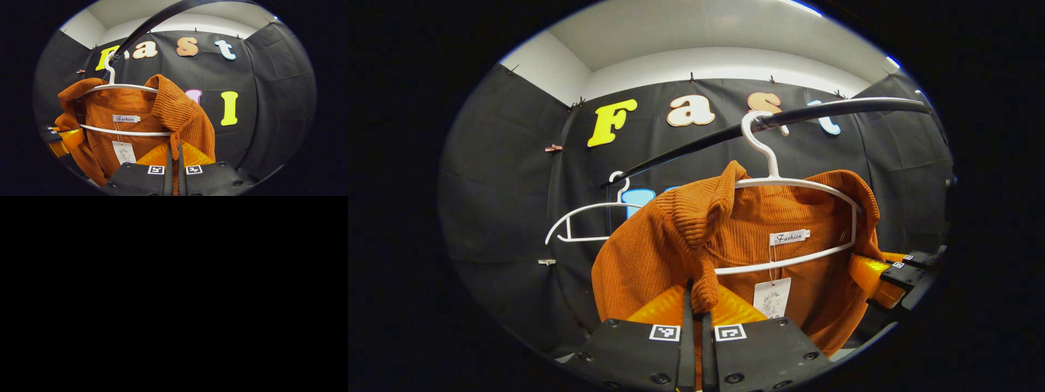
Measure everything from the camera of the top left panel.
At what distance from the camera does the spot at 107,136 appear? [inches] 6.1 inches.
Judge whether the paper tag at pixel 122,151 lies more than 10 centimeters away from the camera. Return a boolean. True
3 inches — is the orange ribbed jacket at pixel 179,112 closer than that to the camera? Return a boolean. False
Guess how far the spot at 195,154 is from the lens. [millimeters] 96 millimeters.
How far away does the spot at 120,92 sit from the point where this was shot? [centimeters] 18.3 centimeters.
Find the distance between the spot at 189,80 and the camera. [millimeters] 706 millimeters.
